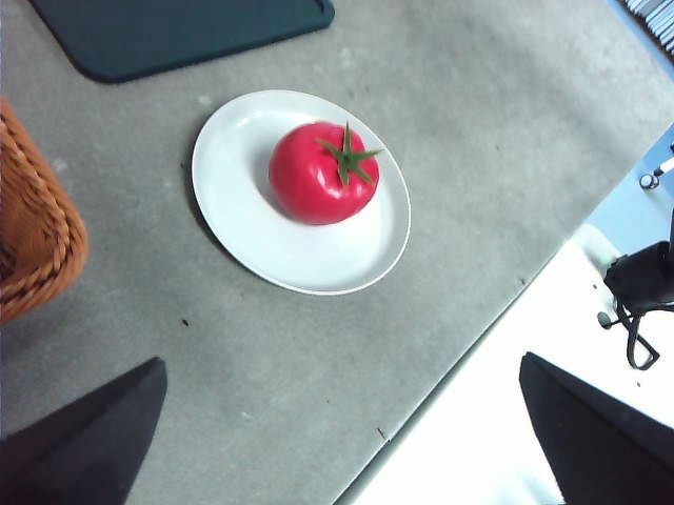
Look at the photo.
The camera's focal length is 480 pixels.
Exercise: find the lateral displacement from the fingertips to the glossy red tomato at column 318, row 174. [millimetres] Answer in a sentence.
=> The lateral offset of the glossy red tomato at column 318, row 174 from the gripper fingertips is 20 millimetres left.
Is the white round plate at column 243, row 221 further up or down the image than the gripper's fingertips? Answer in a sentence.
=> In the image, the white round plate at column 243, row 221 appears further up.
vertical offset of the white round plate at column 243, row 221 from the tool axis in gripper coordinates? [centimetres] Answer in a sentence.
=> The TCP, moving up or down in the gripper's own frame to center on the white round plate at column 243, row 221, needs to go 3.4 centimetres down.
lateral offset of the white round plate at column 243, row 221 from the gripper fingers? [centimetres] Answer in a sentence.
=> The left/right displacement of the white round plate at column 243, row 221 relative to the tool tip is 7.9 centimetres left.
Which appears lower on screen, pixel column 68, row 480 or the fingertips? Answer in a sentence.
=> In the frame, pixel column 68, row 480 appears lower than the fingertips.
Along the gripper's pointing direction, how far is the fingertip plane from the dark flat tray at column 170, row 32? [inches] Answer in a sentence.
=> For the fingertips to be even with the dark flat tray at column 170, row 32, the arm must advance 13.3 inches.
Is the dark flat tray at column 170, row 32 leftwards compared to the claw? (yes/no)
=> yes
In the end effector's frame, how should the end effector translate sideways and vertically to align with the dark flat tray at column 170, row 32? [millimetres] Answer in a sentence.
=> The alignment correction needed for the dark flat tray at column 170, row 32 in gripper coordinates is 147 millimetres left and 104 millimetres up.
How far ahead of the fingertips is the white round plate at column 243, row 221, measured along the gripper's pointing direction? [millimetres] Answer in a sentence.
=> In the pointing direction, the distance still to close between the jaws and the white round plate at column 243, row 221 is 246 millimetres.
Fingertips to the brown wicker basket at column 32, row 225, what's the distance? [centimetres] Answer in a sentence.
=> From the fingertips, the distance to the brown wicker basket at column 32, row 225 comes to 22.2 centimetres.
